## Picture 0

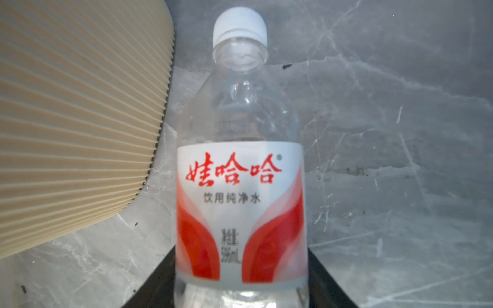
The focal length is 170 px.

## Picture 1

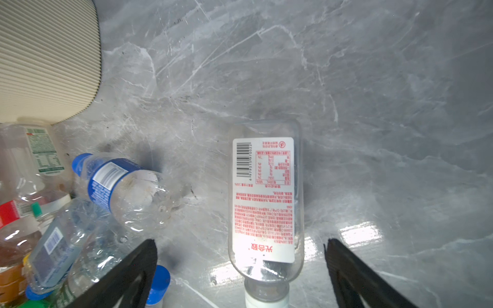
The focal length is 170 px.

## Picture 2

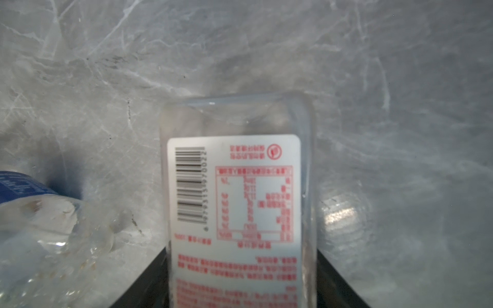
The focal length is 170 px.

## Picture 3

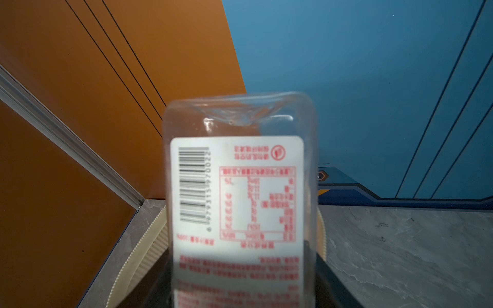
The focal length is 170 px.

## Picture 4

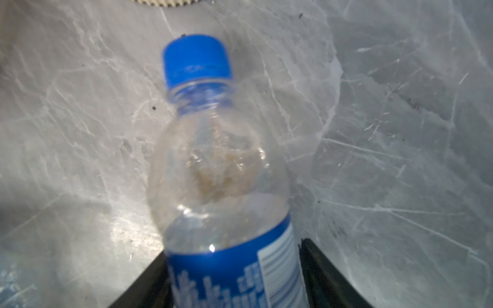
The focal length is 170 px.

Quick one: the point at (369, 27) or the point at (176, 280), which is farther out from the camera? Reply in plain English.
Looks like the point at (369, 27).
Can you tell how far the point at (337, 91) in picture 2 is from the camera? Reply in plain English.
0.098 meters from the camera.
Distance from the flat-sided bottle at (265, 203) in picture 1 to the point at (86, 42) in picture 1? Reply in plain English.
It comes to 0.338 meters.
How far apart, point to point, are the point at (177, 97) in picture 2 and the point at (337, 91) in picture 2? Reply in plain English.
I get 0.099 meters.
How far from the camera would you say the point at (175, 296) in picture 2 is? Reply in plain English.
It's roughly 0.068 meters from the lens.
